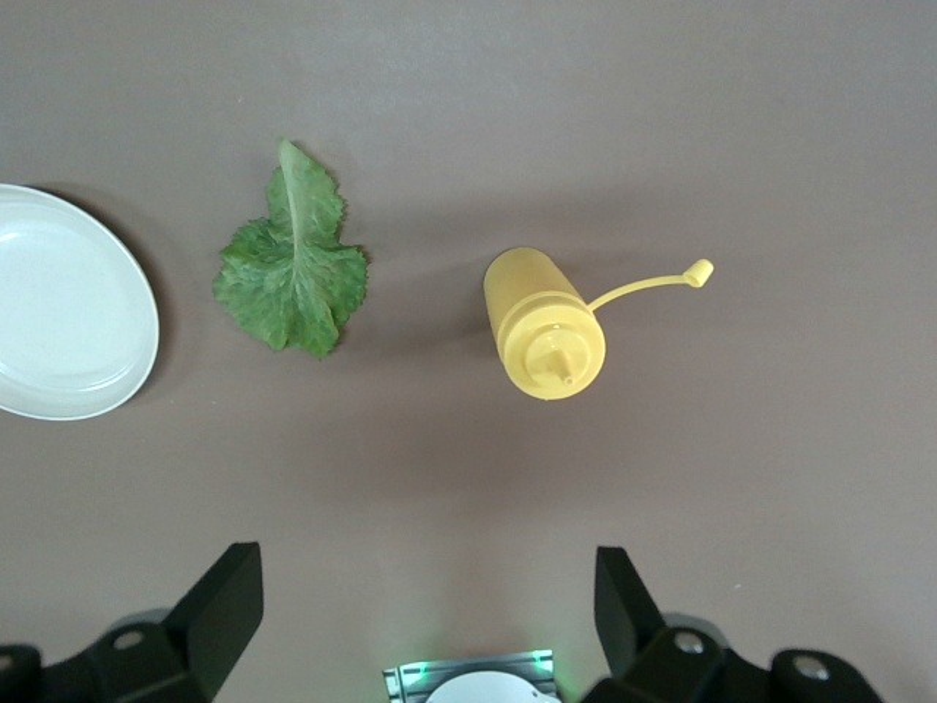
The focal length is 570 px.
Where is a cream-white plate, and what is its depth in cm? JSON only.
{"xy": [79, 321], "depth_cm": 47.9}
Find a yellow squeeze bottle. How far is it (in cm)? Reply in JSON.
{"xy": [548, 330], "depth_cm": 32.6}
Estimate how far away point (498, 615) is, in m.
0.63
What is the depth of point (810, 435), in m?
0.56
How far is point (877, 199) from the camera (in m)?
0.47
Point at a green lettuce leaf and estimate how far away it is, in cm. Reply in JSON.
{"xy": [290, 284], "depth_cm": 46.2}
